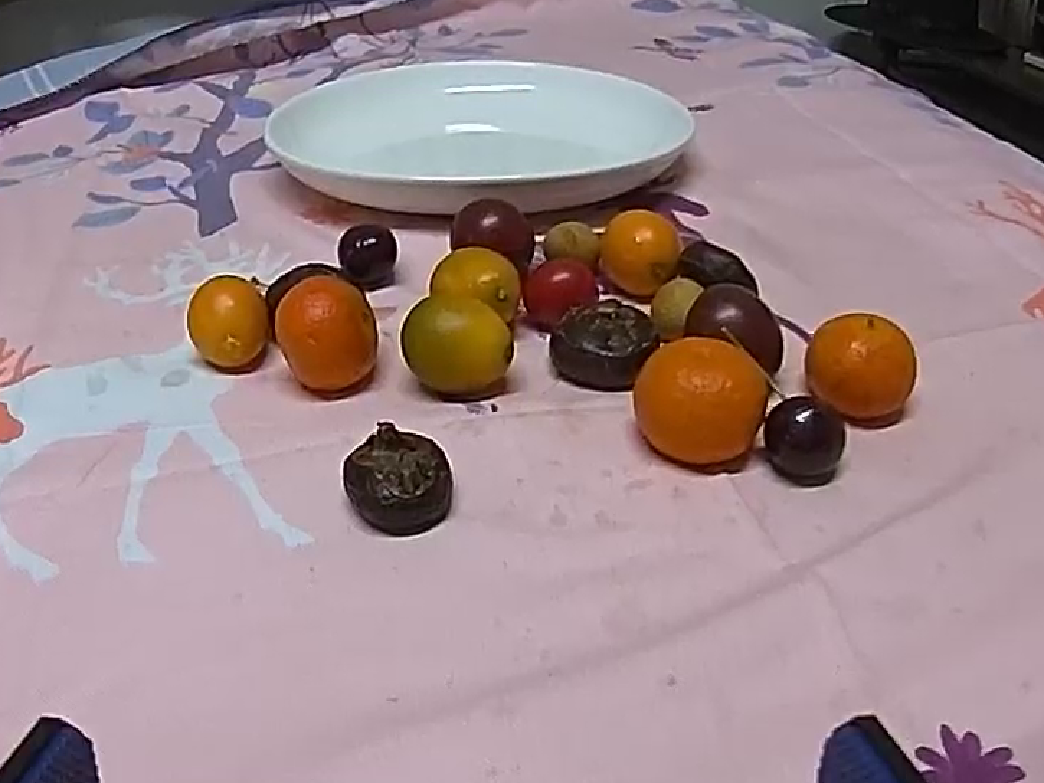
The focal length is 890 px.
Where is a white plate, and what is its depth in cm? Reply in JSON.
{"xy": [432, 136], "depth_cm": 54.3}
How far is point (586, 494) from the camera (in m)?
0.284
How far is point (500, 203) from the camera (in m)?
0.387
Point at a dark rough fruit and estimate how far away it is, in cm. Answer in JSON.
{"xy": [399, 474], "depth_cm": 27.1}
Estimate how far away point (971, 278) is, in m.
0.388
